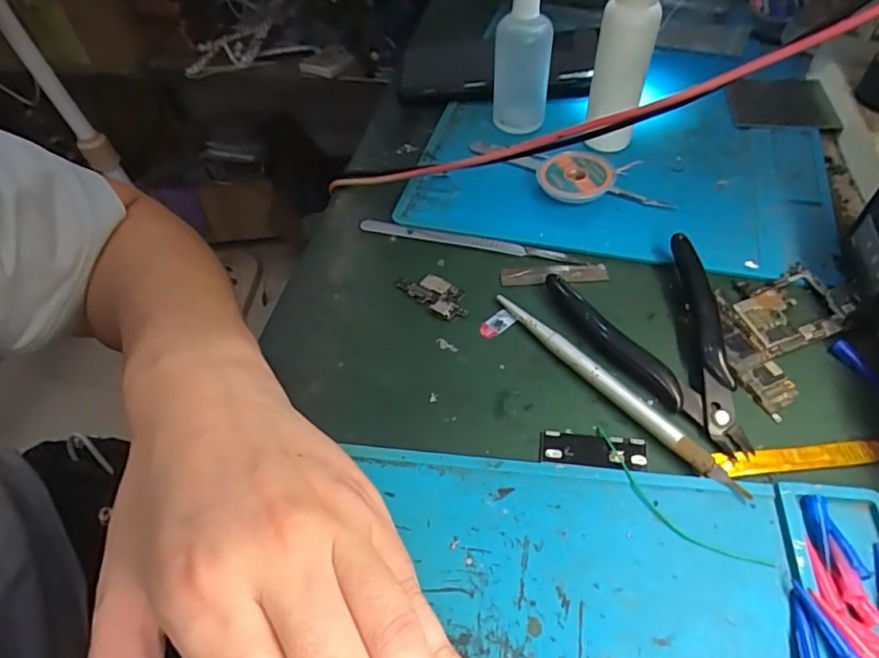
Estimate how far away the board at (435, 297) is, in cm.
27.9
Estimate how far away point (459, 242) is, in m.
0.296
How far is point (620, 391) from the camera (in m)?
0.235
